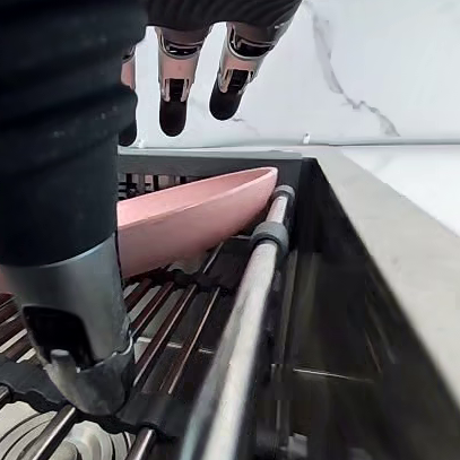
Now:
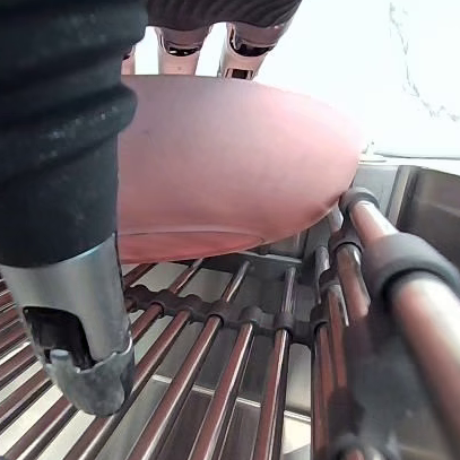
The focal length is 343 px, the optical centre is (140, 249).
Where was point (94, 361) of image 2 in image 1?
on the gripper
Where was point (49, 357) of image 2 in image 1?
on the gripper
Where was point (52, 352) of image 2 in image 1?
on the gripper
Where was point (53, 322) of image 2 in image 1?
on the gripper
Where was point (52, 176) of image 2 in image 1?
on the gripper
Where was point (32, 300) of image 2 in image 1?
on the gripper
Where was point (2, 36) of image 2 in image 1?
on the gripper
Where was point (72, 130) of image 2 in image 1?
on the gripper
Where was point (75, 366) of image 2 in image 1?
on the gripper
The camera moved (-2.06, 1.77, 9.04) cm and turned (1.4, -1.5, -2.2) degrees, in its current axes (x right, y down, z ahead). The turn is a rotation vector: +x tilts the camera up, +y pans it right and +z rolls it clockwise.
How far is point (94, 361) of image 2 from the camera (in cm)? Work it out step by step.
In image 1: it moves with the camera, so can't triangulate
Depth by eye ≈ 7.2 cm
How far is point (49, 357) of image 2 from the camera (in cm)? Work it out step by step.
In image 1: it moves with the camera, so can't triangulate
Depth by eye ≈ 7.1 cm
